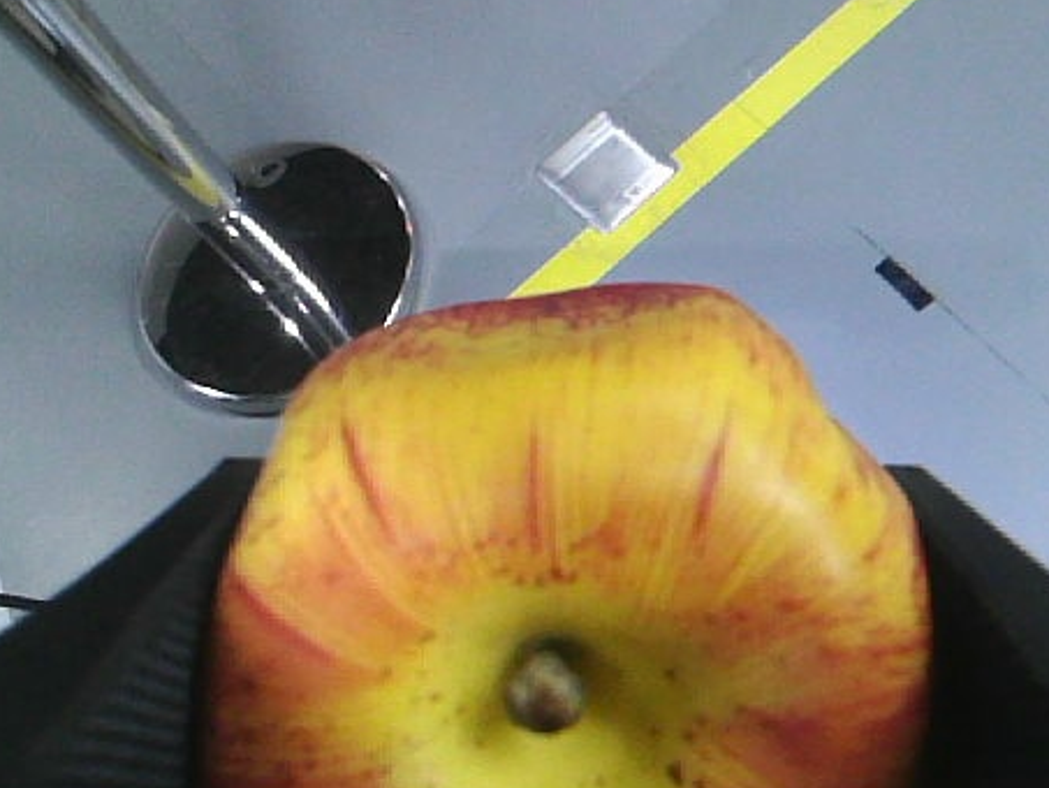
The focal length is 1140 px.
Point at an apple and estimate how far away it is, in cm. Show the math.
Location: (573, 587)
Edges: (223, 568), (922, 568)
Apparent size = 922 - 223 = 699 px
True size ≈ 5.9 cm
Distance = focal length × true size / apparent size = 1140 × 5.9 / 699 = 9.6 cm
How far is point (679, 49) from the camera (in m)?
1.33
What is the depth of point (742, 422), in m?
0.09
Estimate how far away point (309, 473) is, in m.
0.10
